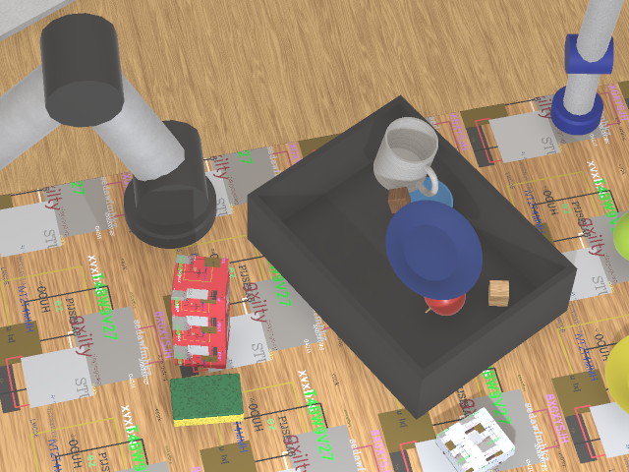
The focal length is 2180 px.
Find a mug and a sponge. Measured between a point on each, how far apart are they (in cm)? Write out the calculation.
Mug: at (407, 156), depth ≈ 332.5 cm
Sponge: at (206, 399), depth ≈ 316.1 cm
Difference in the image plane ≈ 46.6 cm
Depth difference = 332.5 − 316.1 = 16.4 cm
Distance = √(difference in the image plane² + depth difference²) = √(46.6² + 16.4²) = 49.4 cm
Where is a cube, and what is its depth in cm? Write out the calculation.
Pixel: (498, 293)
Opposite edges: (498, 280), (498, 305)
Size in pixels = 305 − 280 = 25 px
Actual size ≈ 3.7 cm
Depth = focal length × actual size / size in pixels = 2180 × 3.7 / 25 = 322.6 cm
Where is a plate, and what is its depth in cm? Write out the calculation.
Pixel: (433, 250)
Opposite edges: (396, 212), (471, 287)
Size in pixels = √((471 − 396)² + (287 − 212)²) = 106 px
Actual size ≈ 15.6 cm
Depth = focal length × actual size / size in pixels = 2180 × 15.6 / 106 = 320.8 cm
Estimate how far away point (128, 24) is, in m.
4.393
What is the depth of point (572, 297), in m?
3.304
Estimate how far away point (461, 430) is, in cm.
314.3
